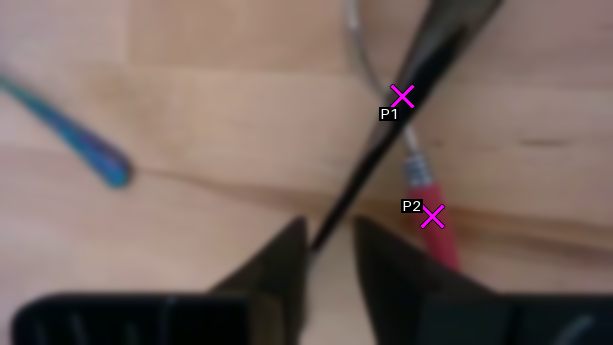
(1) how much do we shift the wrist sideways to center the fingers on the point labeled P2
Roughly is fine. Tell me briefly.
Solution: I'd say 3cm right.
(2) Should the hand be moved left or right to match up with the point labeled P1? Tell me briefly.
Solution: Right!
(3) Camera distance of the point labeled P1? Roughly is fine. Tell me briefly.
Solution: Looks like 10cm.
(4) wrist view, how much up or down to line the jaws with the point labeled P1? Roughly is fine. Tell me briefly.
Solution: Looks like 4cm up.
